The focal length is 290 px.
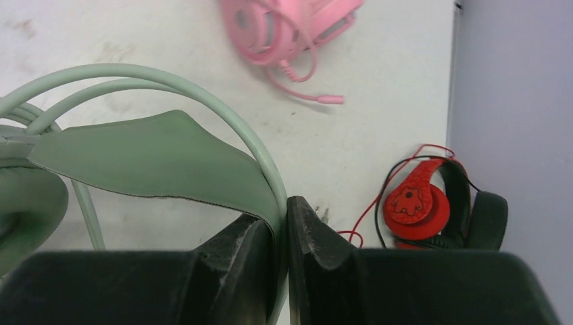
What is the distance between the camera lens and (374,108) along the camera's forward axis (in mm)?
438

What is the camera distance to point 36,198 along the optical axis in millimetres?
160

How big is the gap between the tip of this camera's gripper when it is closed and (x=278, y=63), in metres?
0.194

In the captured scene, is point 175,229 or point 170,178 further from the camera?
point 175,229

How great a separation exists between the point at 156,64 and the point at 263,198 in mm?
248

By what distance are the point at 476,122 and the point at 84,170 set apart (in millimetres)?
612

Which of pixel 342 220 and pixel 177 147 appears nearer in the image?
pixel 177 147

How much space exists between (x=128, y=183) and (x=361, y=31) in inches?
16.40

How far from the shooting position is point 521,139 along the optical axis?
0.473 metres

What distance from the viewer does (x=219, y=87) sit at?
32.9 centimetres

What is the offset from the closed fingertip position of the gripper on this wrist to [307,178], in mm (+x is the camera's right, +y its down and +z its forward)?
(32, 3, 230)

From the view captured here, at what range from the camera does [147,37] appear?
0.296 meters

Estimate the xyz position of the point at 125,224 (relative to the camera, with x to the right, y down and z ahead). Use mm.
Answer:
(-154, 60, 282)

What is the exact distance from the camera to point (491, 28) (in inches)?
21.34

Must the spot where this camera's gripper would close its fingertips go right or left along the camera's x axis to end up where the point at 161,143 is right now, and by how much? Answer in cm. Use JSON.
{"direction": "left", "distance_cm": 4.8}

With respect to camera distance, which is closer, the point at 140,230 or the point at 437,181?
the point at 140,230

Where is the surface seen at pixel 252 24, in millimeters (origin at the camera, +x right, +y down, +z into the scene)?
(-30, -129, 276)

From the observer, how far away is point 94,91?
0.539 feet

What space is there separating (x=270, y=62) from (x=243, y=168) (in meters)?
0.205

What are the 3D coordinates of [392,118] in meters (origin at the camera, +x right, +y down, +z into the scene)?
(0.168, -0.068, 0.455)

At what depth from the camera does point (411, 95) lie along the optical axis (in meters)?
0.478

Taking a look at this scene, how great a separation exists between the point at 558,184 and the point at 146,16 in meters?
0.586

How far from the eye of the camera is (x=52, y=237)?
256mm

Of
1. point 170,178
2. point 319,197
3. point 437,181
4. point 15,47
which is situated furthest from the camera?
point 437,181

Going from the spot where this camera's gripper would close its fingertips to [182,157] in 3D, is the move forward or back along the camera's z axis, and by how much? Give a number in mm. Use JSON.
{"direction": "back", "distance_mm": 31}

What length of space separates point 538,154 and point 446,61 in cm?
21.1

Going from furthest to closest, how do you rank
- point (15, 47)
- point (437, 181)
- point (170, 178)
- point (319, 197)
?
point (437, 181)
point (319, 197)
point (15, 47)
point (170, 178)
